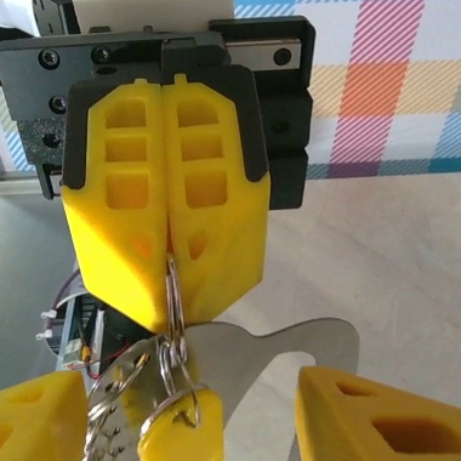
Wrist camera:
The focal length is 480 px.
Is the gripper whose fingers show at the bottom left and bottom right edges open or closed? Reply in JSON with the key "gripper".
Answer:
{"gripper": "open"}
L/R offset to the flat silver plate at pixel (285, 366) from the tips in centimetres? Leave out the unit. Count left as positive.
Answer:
-10.7
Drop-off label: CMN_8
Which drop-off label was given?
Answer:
CMN_8
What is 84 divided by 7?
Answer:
12
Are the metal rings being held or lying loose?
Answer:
They are being held.
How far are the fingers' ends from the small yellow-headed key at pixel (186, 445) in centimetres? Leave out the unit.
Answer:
2.9
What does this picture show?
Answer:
A black and yellow robot gripper holds metal rings with a yellow-headed item hanging from them, with a flat silver metal piece, a pale surface and a colourful checked cloth behind.
